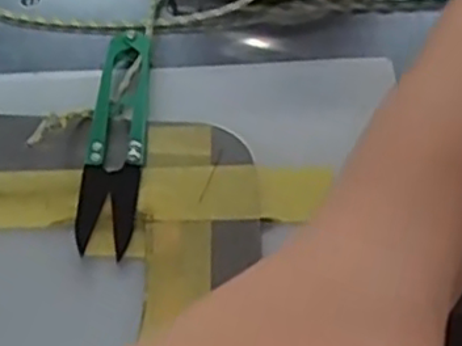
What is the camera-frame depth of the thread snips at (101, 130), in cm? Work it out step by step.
Edge pixels: (119, 33), (83, 255)
Actual span parallel to the image plane ≈ 8.7 cm
Apparent span = √((119 - 83)² + (255 - 33)²) = 225 px
Focal length ≈ 790 px
Distance from the camera = focal length · actual span / apparent span = 790 · 8.7 / 225 = 30.5 cm
